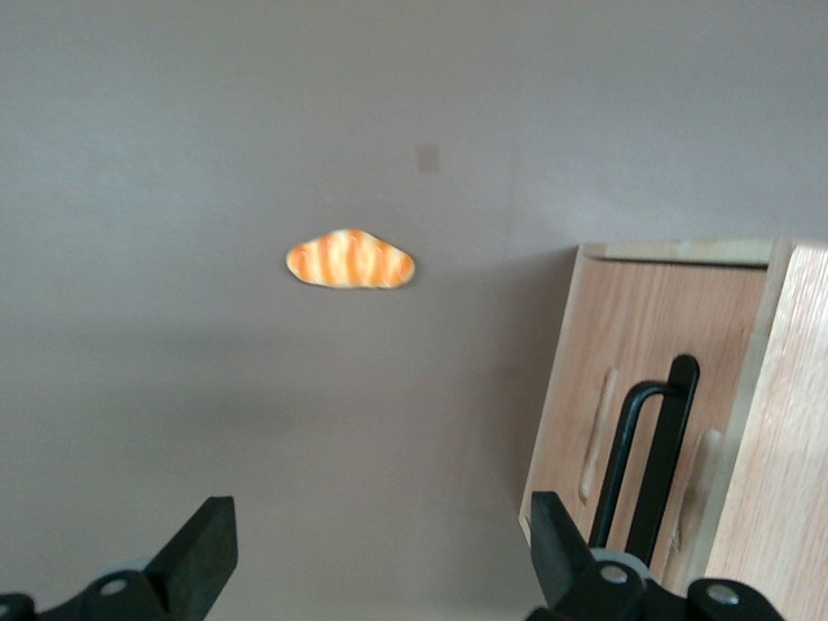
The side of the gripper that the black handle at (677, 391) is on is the right.
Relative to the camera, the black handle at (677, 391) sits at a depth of 31.3 cm.
